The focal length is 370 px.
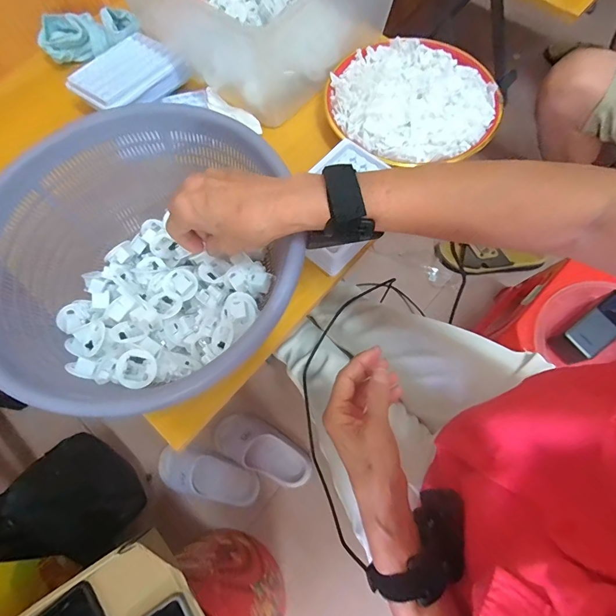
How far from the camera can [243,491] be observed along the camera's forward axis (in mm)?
786

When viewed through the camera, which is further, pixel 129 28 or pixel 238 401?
pixel 238 401

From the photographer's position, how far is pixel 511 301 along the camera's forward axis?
77.6 centimetres

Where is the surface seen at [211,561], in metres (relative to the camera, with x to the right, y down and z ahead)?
(-0.152, 0.398, 0.576)

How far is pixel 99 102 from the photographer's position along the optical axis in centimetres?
45.3

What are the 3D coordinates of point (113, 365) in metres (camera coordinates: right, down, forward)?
(-0.165, 0.049, 0.311)

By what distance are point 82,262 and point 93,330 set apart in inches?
4.99

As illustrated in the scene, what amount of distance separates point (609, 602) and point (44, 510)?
671 mm

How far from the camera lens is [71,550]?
1.904 feet

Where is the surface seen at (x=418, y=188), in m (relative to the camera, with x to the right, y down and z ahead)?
(0.077, -0.084, 0.257)

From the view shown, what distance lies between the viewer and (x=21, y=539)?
521 mm

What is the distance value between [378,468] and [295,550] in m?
0.680

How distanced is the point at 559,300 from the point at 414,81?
1.337 ft

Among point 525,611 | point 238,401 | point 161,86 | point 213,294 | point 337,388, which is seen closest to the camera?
point 525,611

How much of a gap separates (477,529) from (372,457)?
13.2 cm

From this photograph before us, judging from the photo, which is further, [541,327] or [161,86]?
[541,327]

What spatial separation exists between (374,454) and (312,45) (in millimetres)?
535

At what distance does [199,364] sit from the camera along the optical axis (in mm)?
335

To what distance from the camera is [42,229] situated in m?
0.373

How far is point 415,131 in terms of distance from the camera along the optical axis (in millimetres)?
456

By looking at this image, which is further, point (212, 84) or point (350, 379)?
point (212, 84)

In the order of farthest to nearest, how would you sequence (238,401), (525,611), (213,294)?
(238,401)
(213,294)
(525,611)

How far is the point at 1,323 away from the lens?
0.313 meters
